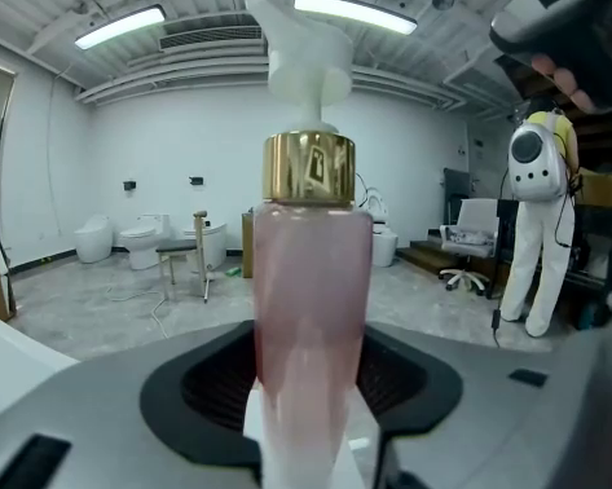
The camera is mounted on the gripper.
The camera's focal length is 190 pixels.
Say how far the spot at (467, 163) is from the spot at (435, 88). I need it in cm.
Roughly 161.7 cm

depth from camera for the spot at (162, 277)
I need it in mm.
Roughly 1401 mm

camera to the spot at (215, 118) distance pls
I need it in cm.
Roughly 230.5 cm

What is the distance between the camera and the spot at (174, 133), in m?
Roughly 2.269 m

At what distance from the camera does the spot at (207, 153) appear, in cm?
Roughly 240.7 cm

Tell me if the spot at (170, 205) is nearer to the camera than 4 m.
Yes

